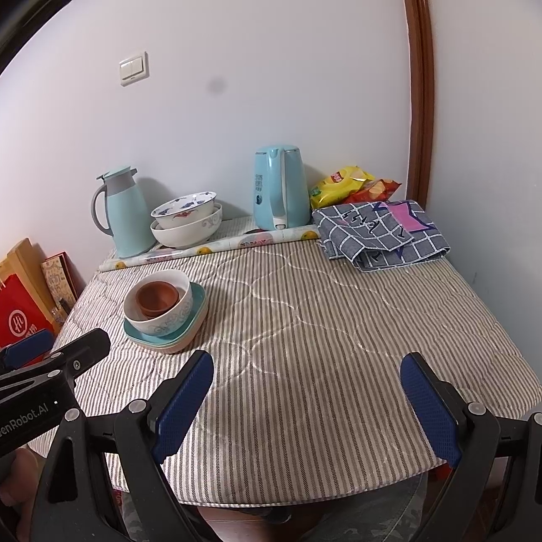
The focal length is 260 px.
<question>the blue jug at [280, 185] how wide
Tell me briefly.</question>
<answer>Edge to edge, the blue jug at [280, 185] spans 12 cm.</answer>
